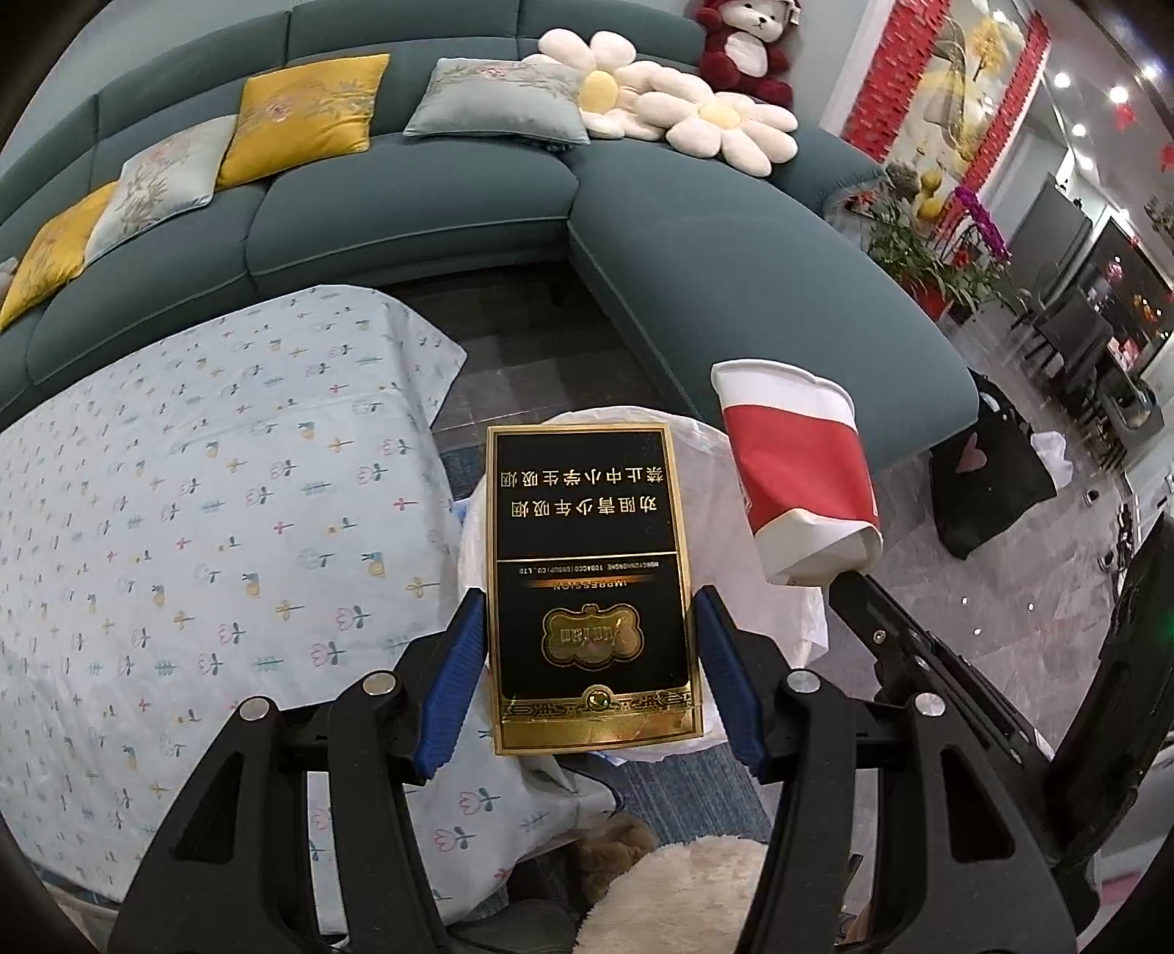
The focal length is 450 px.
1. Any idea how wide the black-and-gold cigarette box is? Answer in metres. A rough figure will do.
0.05
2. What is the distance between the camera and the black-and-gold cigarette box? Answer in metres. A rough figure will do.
0.12
